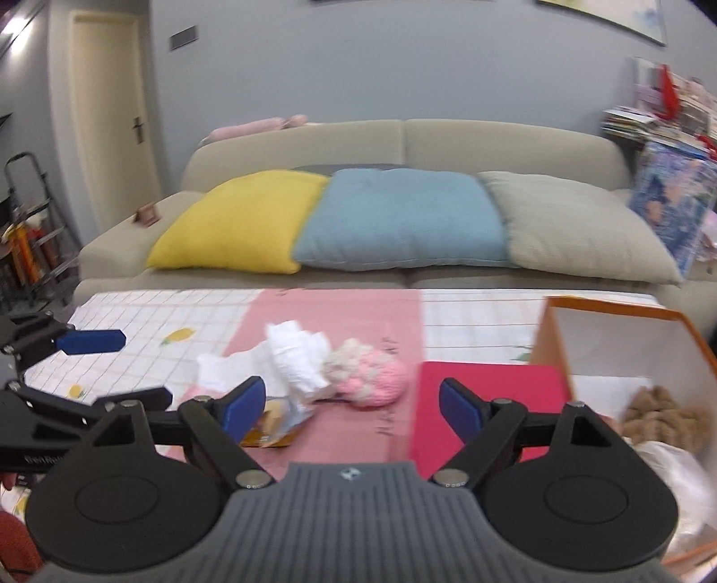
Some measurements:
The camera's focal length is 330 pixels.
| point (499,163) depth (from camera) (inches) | 43 |
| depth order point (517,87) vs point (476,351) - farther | point (517,87) |
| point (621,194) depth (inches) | 37 |
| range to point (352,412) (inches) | 14 |
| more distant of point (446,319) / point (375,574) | point (446,319) |
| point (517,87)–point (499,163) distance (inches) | 16 |
